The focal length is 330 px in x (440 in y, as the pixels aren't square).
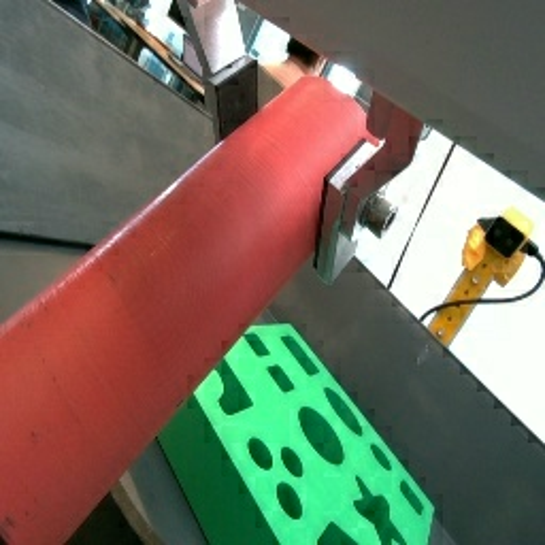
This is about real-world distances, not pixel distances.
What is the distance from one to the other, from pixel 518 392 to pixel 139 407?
79.87 inches

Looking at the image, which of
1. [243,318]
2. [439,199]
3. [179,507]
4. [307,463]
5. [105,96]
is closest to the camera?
[243,318]

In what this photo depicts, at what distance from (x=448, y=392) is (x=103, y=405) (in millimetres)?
500

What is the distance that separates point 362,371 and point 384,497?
21.5 cm

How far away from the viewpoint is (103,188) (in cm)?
39.7

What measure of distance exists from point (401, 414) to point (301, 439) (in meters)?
0.265

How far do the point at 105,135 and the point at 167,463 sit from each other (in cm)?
31.0

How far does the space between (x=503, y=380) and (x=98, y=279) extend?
2015 millimetres

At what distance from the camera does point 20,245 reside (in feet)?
1.034

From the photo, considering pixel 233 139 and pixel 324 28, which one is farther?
pixel 233 139

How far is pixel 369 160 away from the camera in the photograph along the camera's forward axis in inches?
4.12

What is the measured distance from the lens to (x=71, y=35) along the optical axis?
0.388 m

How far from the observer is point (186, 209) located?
10.3 cm

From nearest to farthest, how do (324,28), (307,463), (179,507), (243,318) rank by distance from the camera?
(324,28) < (243,318) < (179,507) < (307,463)

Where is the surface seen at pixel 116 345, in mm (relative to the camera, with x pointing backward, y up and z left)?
(-88, -15, 40)

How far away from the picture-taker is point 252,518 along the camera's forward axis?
213 millimetres

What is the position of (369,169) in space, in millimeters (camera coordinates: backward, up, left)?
(-105, 24, -33)

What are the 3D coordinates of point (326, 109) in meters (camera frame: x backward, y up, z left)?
(-0.125, 0.046, -0.023)

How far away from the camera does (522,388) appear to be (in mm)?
1609

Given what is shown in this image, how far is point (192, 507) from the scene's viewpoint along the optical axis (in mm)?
240

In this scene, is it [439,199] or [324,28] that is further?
[439,199]

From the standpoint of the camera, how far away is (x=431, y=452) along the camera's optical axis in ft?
1.529

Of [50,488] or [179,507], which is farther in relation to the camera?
[179,507]
